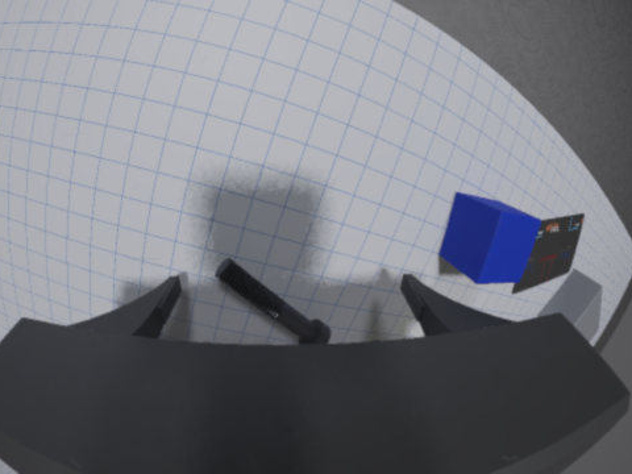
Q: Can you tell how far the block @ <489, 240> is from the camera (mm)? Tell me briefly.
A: It's about 110 mm away.
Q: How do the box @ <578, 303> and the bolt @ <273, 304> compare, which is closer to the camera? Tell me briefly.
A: The bolt, it seems.
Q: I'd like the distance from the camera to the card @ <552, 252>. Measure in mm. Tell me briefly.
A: It's roughly 172 mm from the lens.
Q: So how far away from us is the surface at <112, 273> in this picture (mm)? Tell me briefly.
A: Close to 110 mm.
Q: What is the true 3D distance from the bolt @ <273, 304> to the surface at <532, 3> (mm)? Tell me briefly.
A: They're about 1458 mm apart.
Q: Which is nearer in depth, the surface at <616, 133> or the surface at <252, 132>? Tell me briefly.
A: That's the surface at <252, 132>.
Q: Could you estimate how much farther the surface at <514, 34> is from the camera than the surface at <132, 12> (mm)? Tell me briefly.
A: 674 mm, approximately.
